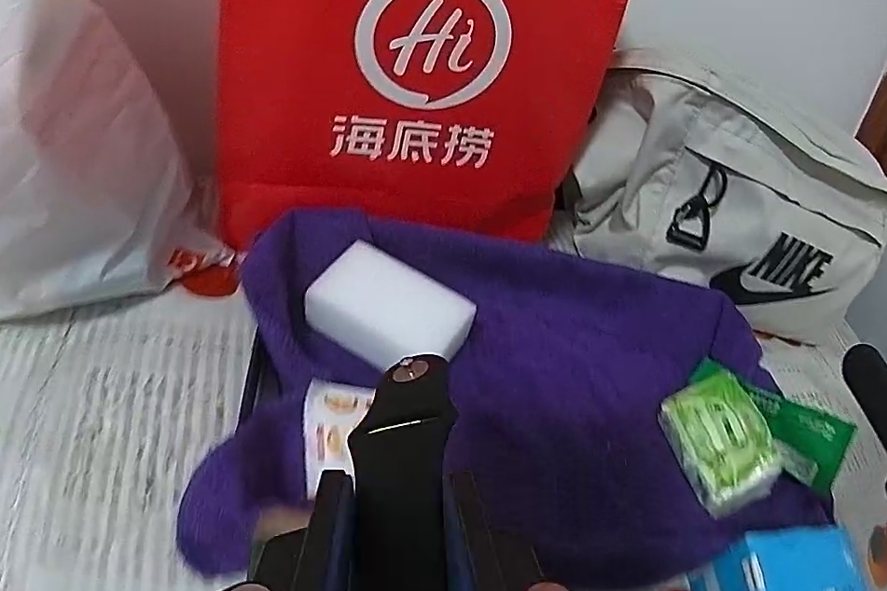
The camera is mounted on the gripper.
Q: How wide does the hand have to open to take the white sponge block?
[a] 117 millimetres [b] 58 millimetres [c] 29 millimetres [d] 234 millimetres
A: b
Q: Depth to the green sachet located at (722, 442), please.
[a] 292 millimetres [b] 563 millimetres [c] 152 millimetres [d] 1085 millimetres
A: a
Q: Whats the length of the white sponge block
[a] 83 millimetres [b] 138 millimetres
A: a
